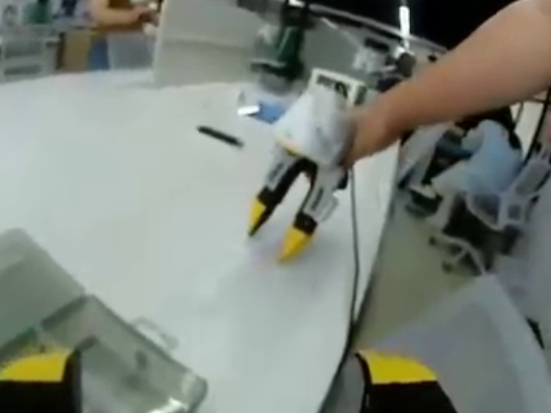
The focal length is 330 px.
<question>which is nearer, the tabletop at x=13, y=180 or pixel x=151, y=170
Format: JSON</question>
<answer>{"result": "tabletop at x=13, y=180"}</answer>
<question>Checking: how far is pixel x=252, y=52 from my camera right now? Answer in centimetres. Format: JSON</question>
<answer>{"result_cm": 158.1}</answer>
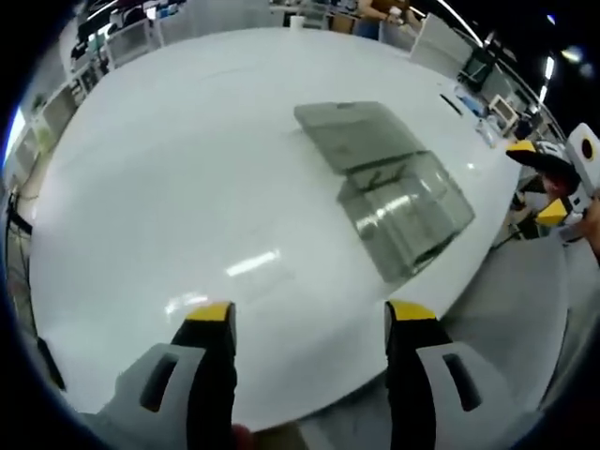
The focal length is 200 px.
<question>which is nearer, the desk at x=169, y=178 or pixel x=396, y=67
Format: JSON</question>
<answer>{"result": "desk at x=169, y=178"}</answer>
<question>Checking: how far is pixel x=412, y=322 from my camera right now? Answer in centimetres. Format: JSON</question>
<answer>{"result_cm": 7.5}</answer>
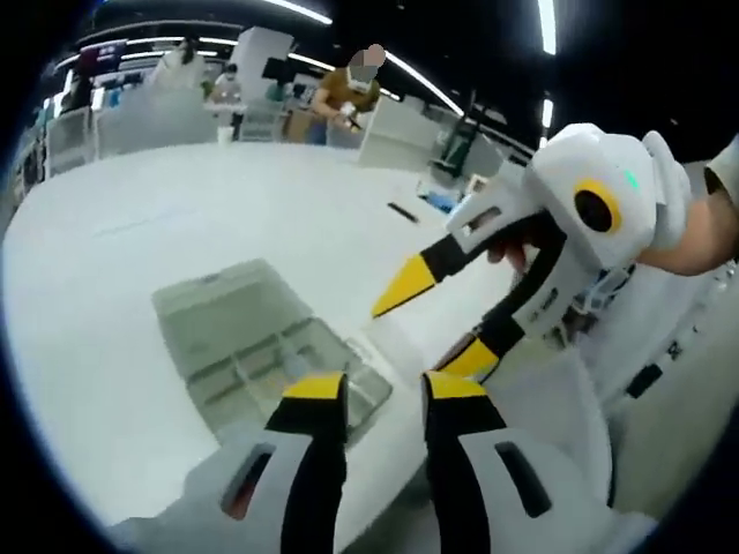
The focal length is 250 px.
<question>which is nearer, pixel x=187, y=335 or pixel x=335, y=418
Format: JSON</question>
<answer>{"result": "pixel x=335, y=418"}</answer>
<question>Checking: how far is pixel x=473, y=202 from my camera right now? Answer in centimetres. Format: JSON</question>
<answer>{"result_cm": 13.8}</answer>
